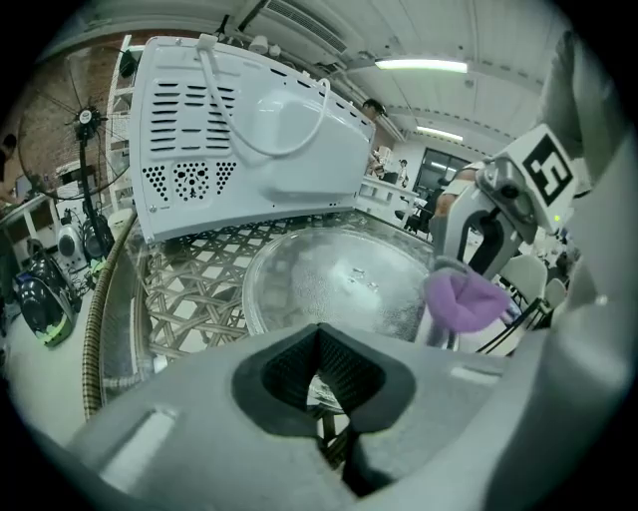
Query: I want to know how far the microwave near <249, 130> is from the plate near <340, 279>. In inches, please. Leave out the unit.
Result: 9.0
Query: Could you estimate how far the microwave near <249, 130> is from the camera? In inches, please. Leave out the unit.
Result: 5.9
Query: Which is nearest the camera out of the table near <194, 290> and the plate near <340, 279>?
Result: table
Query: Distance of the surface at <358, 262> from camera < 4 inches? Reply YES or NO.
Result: NO.
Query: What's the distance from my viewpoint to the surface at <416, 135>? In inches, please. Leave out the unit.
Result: 139.0
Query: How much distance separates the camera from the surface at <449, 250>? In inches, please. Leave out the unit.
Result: 5.0
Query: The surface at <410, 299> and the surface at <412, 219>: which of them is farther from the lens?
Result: surface at <412, 219>
